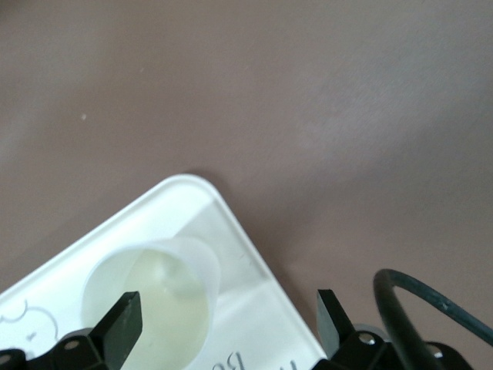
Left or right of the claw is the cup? Left.
